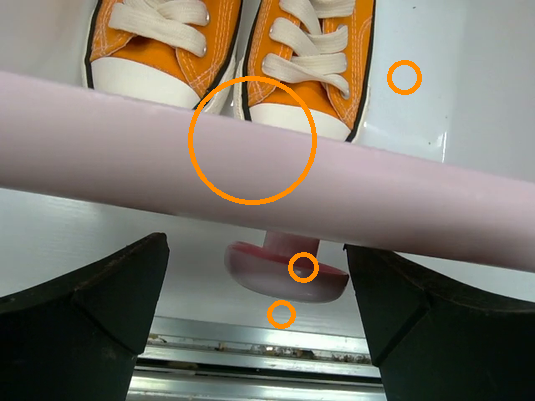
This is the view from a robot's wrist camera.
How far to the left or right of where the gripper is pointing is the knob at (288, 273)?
0.5 inches to the right
